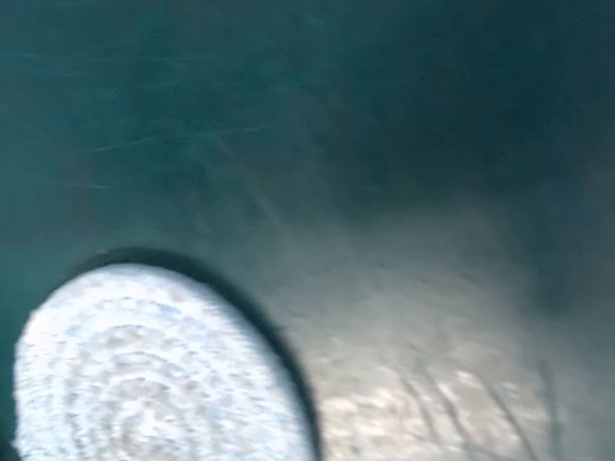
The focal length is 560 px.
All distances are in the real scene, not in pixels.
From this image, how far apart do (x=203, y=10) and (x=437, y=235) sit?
77 mm

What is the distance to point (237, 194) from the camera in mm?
147

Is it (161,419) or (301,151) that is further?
(161,419)

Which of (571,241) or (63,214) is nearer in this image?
(571,241)

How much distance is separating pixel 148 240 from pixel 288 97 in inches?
2.26

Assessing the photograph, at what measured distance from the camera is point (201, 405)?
164 millimetres

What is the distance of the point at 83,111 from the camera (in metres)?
0.158

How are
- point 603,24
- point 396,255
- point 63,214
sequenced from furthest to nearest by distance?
point 63,214 → point 396,255 → point 603,24

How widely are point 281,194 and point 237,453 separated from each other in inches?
2.92

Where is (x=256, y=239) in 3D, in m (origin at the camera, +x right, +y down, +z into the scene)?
(-0.014, 0.002, 0.148)

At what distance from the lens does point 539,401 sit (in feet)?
0.434

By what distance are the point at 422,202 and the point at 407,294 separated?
2.2 centimetres

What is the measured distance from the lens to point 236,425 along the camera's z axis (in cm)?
16.2

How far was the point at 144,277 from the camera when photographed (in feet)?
0.528

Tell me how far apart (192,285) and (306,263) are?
3.5 centimetres

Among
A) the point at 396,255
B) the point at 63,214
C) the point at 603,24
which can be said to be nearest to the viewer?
the point at 603,24

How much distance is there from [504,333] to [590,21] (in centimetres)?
6.5

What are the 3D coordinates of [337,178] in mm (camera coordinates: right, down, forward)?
(7, -12, 137)

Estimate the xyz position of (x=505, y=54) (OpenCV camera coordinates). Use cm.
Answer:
(4.1, -3.4, 11.9)

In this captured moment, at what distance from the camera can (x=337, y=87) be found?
132mm

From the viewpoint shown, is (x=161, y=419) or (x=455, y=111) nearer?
(x=455, y=111)

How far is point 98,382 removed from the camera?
17.7cm

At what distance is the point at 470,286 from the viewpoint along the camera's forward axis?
5.20 inches
